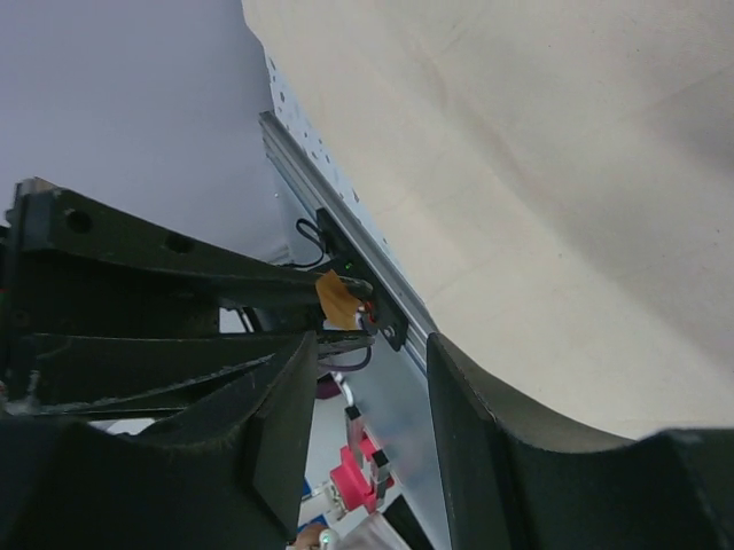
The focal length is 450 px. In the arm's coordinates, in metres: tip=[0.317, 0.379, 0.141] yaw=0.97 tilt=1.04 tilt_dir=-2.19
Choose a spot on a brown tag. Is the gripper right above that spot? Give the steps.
Brown tag: pixel (340, 306)
Going straight down, the gripper lands at: (622, 214)
Gap right in the picture ≈ -0.028 m
Gap up in the picture ≈ -0.017 m
Picture right, in the arm's axes = (cos(yaw), sin(yaw)) = (cos(0.97), sin(0.97)) = (0.565, 0.825)
Picture up, in the arm's axes = (-sin(yaw), cos(yaw)) = (-0.825, 0.565)
Move = gap right * picture right + gap up * picture up = -0.028 * (0.565, 0.825) + (-0.017) * (-0.825, 0.565) = (-0.002, -0.033) m
Goal = tip + move = (0.317, 0.379) + (-0.002, -0.033) = (0.315, 0.346) m
Distance to move = sqrt((-0.002)^2 + (-0.033)^2) = 0.033 m
Lined up (within 0.02 m)? 0.033 >= 0.02, so no
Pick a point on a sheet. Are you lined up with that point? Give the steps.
Sheet: pixel (533, 148)
Going straight down, the gripper lands at: (622, 214)
Gap right in the picture ≈ -0.054 m
Gap up in the picture ≈ 0.002 m
Picture right, in the arm's axes = (cos(yaw), sin(yaw)) = (cos(0.97), sin(0.97)) = (0.565, 0.825)
Picture up, in the arm's axes = (-sin(yaw), cos(yaw)) = (-0.825, 0.565)
Move = gap right * picture right + gap up * picture up = -0.054 * (0.565, 0.825) + 0.002 * (-0.825, 0.565) = (-0.032, -0.043) m
Goal = tip + move = (0.317, 0.379) + (-0.032, -0.043) = (0.285, 0.336) m
Distance to move = sqrt((-0.032)^2 + (-0.043)^2) = 0.054 m
Lined up (within 0.02 m)? 0.054 >= 0.02, so no
